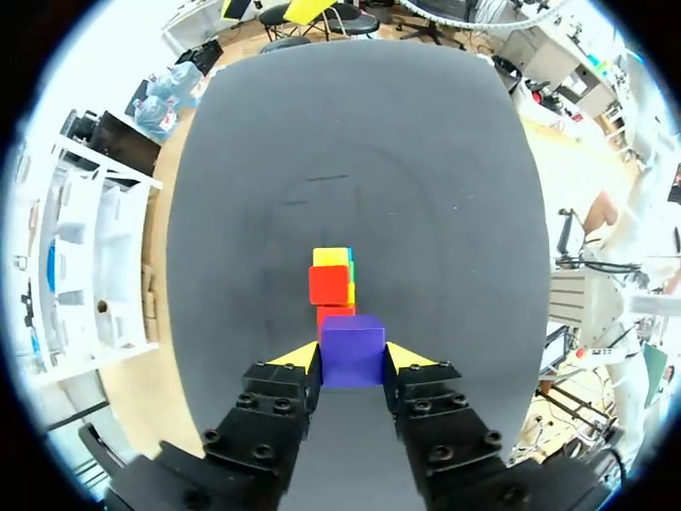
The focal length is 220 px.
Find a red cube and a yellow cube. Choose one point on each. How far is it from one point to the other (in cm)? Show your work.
Red cube: at (330, 281), depth ~ 17.2 cm
Yellow cube: at (330, 256), depth ~ 20.4 cm
Difference in the image plane ~ 2.1 cm
Depth difference = 20.4 - 17.2 = 3.2 cm
Straight-line distance = sqrt(difference in the image plane**2 + depth difference**2) = sqrt(2.1**2 + 3.2**2) = 3.8 cm
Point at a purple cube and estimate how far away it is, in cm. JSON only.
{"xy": [353, 340], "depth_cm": 9.6}
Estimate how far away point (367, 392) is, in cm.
27.9
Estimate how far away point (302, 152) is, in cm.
30.4
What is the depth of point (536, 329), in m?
0.27
